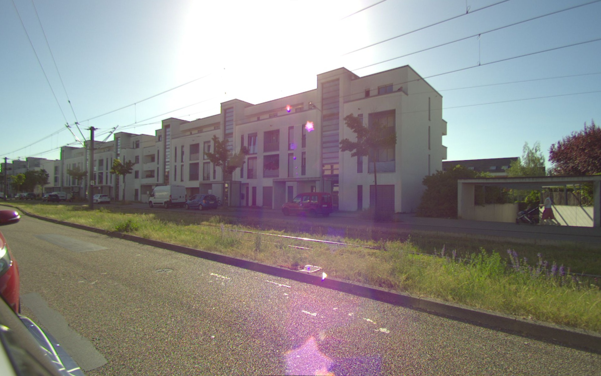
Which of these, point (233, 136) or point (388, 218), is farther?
point (233, 136)

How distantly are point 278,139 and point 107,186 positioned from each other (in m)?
46.1

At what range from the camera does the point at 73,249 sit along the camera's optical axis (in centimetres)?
824

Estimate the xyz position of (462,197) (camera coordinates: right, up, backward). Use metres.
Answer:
(10.77, -0.64, -20.19)

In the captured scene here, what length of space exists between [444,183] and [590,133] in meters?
10.3

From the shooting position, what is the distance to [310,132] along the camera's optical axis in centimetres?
3157

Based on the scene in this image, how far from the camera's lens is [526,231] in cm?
1459

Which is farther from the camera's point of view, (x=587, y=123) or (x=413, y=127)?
(x=413, y=127)

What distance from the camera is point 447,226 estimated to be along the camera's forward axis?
54.3ft

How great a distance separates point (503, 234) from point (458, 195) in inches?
386

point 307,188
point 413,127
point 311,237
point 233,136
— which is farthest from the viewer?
point 233,136

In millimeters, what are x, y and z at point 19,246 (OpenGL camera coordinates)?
(-7594, -1595, -8591)

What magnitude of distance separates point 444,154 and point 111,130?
34081mm

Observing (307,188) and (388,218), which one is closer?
(388,218)

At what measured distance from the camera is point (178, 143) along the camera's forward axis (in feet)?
156

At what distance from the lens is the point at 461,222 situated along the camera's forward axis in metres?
18.3

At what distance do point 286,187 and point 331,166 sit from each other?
5340 mm

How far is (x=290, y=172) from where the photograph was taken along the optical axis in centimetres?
3329

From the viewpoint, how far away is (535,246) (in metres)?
9.58

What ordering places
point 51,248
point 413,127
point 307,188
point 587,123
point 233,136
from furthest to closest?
point 233,136 → point 307,188 → point 413,127 → point 587,123 → point 51,248

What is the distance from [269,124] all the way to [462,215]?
22.2m

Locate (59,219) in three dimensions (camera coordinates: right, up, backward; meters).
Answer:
(-12.12, -1.62, -16.01)

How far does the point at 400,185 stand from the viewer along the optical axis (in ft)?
83.7
